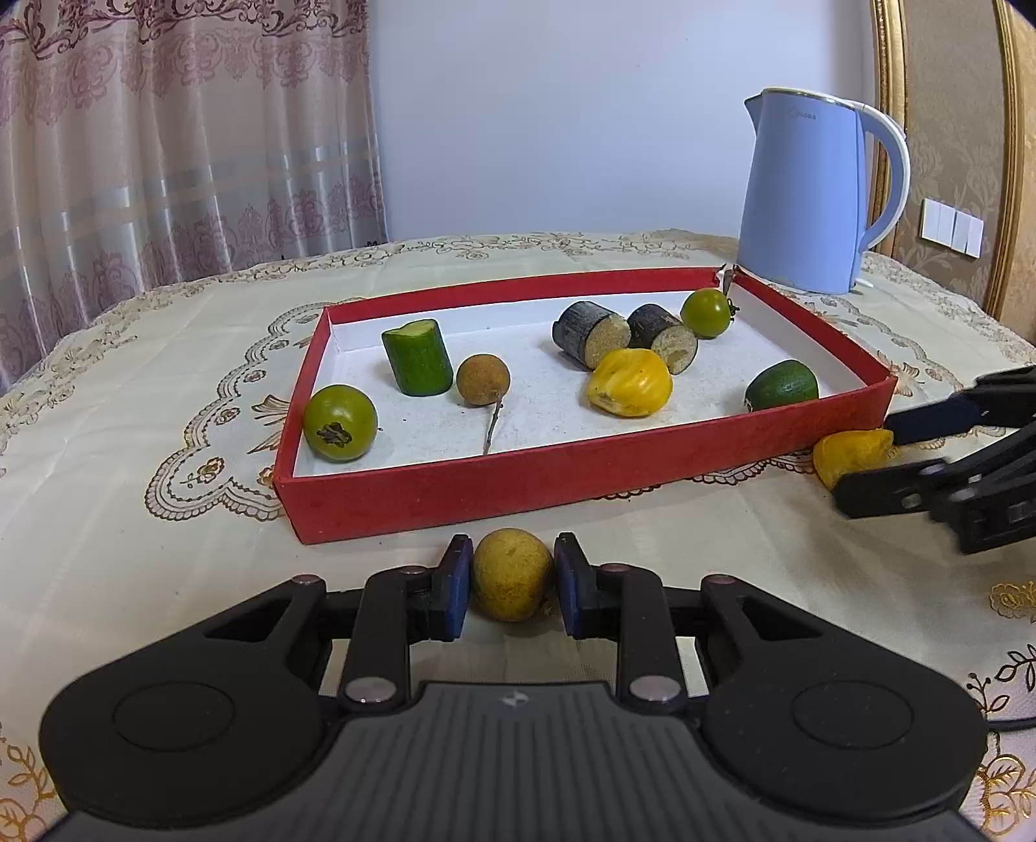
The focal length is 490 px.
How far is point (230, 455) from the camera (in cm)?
22.7
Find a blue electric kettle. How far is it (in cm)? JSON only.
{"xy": [807, 235], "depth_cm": 42.6}
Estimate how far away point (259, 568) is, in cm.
16.6
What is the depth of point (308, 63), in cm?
85.2
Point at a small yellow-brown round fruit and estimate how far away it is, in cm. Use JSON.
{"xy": [484, 378], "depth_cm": 24.1}
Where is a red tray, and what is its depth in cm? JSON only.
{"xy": [354, 504], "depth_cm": 16.7}
